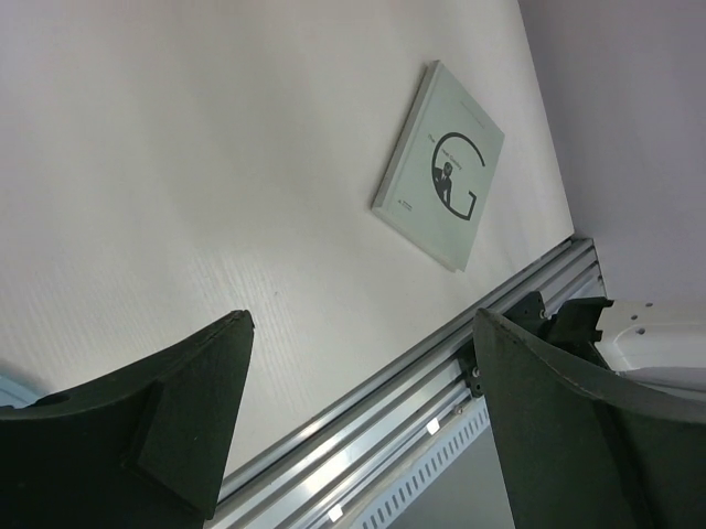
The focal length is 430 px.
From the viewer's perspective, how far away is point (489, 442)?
0.573 metres

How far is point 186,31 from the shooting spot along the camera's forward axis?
1.189ft

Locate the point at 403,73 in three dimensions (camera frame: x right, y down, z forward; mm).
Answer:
(53, -230, 513)

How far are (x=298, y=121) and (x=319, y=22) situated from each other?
0.376 ft

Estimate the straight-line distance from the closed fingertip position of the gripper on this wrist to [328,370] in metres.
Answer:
0.297

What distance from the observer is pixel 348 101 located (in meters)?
0.461

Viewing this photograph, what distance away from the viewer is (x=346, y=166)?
456mm

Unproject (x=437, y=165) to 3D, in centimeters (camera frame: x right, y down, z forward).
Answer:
(9.5, -12.0, 51.9)

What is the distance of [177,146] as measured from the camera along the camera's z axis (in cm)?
35.3

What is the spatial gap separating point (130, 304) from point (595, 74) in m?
0.731

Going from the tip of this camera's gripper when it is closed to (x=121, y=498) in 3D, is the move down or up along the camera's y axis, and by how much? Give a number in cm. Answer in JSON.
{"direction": "down", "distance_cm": 2.0}

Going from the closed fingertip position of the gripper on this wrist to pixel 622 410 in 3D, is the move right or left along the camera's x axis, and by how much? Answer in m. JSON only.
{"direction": "right", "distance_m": 0.039}

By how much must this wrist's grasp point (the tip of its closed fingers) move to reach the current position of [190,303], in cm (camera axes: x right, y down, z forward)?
(-14.0, 1.3, 20.5)

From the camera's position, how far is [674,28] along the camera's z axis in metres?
0.589

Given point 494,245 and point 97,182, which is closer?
point 97,182

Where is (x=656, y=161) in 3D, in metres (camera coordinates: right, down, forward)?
(0.465, -0.162, 0.664)

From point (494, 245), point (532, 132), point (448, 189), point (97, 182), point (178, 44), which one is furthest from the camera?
point (532, 132)

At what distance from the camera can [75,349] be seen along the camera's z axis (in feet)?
0.999

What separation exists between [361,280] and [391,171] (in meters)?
0.128

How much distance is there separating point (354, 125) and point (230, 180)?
6.23 inches

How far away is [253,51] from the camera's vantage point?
398 millimetres

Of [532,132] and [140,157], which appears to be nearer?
[140,157]

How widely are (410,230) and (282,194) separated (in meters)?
0.157

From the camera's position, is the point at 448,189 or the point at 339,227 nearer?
the point at 339,227

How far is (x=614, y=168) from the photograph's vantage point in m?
0.711

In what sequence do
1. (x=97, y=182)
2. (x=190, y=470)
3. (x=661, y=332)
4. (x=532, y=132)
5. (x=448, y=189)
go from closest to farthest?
(x=190, y=470) → (x=97, y=182) → (x=661, y=332) → (x=448, y=189) → (x=532, y=132)

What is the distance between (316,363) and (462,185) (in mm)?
290
